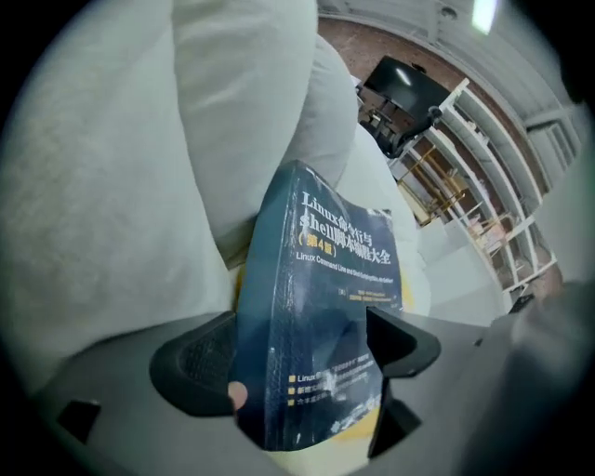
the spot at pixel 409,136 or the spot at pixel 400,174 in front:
the spot at pixel 409,136
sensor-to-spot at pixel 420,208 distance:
5ft
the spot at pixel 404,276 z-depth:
1ft
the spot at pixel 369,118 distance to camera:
6ft
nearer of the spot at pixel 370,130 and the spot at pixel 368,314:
the spot at pixel 368,314
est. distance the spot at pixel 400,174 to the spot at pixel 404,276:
9ft
